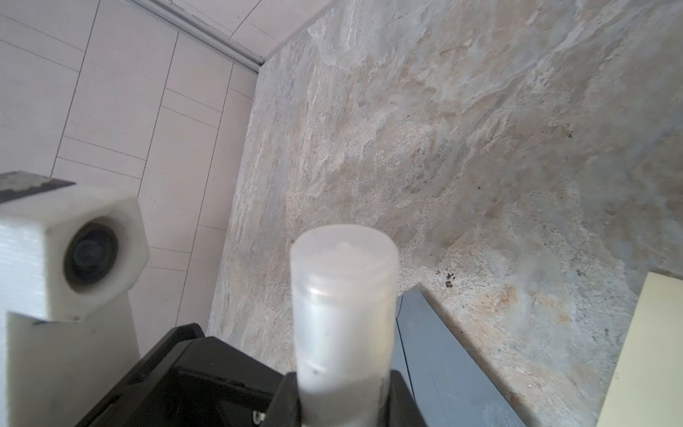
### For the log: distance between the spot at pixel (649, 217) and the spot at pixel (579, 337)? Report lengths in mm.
76

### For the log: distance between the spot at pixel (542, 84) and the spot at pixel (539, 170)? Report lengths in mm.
65

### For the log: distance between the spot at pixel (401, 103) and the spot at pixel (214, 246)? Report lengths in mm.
540

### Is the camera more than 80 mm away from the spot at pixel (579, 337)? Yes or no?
Yes.

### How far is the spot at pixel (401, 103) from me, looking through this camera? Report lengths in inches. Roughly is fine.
14

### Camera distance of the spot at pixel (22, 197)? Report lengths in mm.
80

